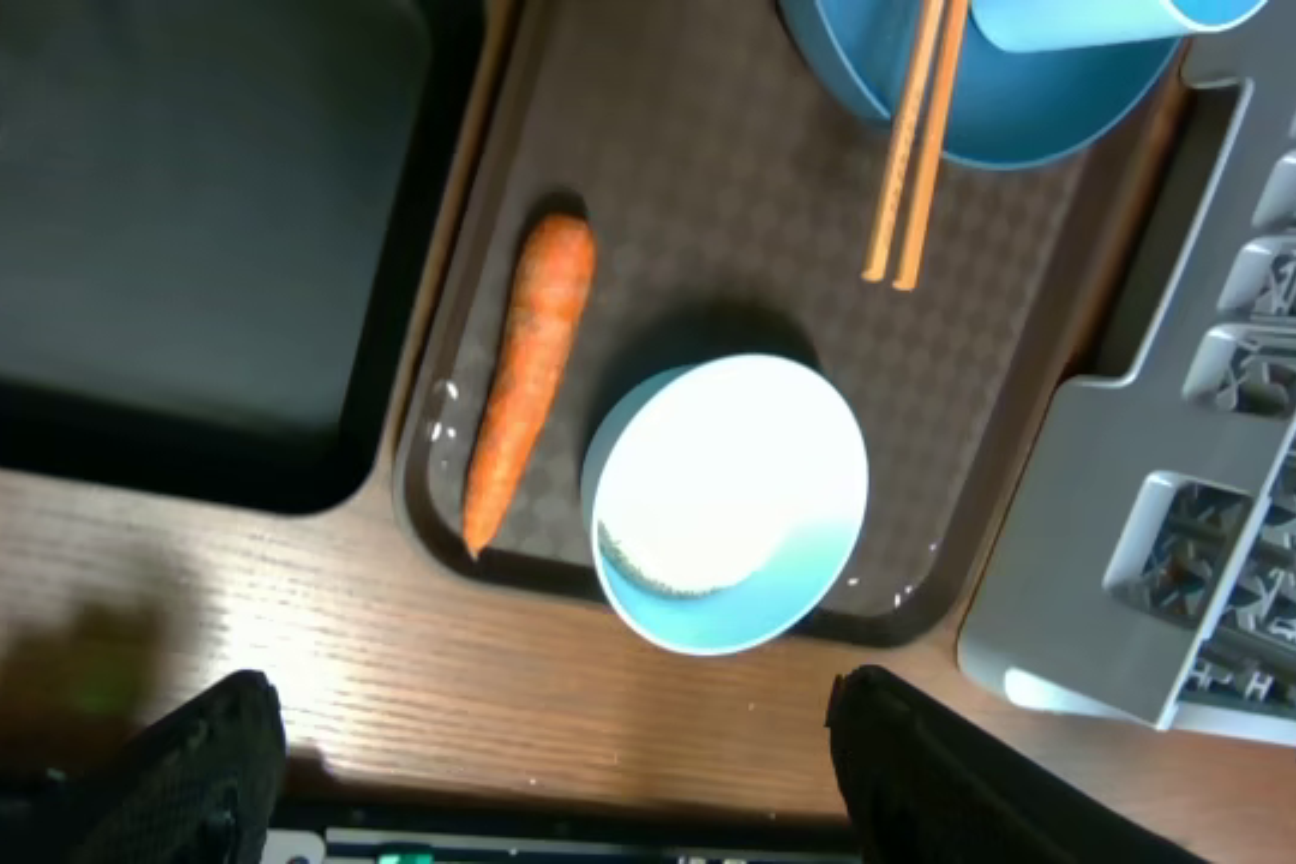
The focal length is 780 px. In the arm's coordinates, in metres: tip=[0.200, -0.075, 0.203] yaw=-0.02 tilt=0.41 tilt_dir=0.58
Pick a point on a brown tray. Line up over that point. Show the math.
Brown tray: pixel (670, 118)
Spot straight below the gripper: (357, 405)
Error right in the image ≈ 0.124 m
Error up in the image ≈ 0.106 m
Image right, in the arm's axes = (cos(yaw), sin(yaw)) = (cos(-0.02), sin(-0.02)) = (1.000, -0.020)
Image up, in the arm's axes = (-sin(yaw), cos(yaw)) = (0.020, 1.000)
Move = error right × image right + error up × image up = 0.124 × (1.000, -0.020) + 0.106 × (0.020, 1.000) = (0.126, 0.104) m
New position = tip + move = (0.200, -0.075) + (0.126, 0.104) = (0.326, 0.029) m
Length of the move = √(0.126² + 0.104²) = 0.163 m
Lined up already (within 0.02 m)? 0.163 ≥ 0.02, so no
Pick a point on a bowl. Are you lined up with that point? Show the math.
Bowl: pixel (733, 433)
Spot straight below the gripper: (357, 405)
Error right in the image ≈ 0.152 m
Error up in the image ≈ -0.018 m
Image right, in the arm's axes = (cos(yaw), sin(yaw)) = (cos(-0.02), sin(-0.02)) = (1.000, -0.020)
Image up, in the arm's axes = (-sin(yaw), cos(yaw)) = (0.020, 1.000)
Move = error right × image right + error up × image up = 0.152 × (1.000, -0.020) + (-0.018) × (0.020, 1.000) = (0.152, -0.021) m
New position = tip + move = (0.200, -0.075) + (0.152, -0.021) = (0.352, -0.096) m
Length of the move = √(0.152² + (-0.021)²) = 0.153 m
Lined up (within 0.02 m)? 0.153 ≥ 0.02, so no
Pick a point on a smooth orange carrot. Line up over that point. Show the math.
Smooth orange carrot: pixel (553, 279)
Spot straight below the gripper: (357, 405)
Error right in the image ≈ 0.067 m
Error up in the image ≈ 0.045 m
Image right, in the arm's axes = (cos(yaw), sin(yaw)) = (cos(-0.02), sin(-0.02)) = (1.000, -0.020)
Image up, in the arm's axes = (-sin(yaw), cos(yaw)) = (0.020, 1.000)
Move = error right × image right + error up × image up = 0.067 × (1.000, -0.020) + 0.045 × (0.020, 1.000) = (0.068, 0.044) m
New position = tip + move = (0.200, -0.075) + (0.068, 0.044) = (0.268, -0.031) m
Length of the move = √(0.068² + 0.044²) = 0.081 m
Lined up already (within 0.02 m)? 0.081 ≥ 0.02, so no
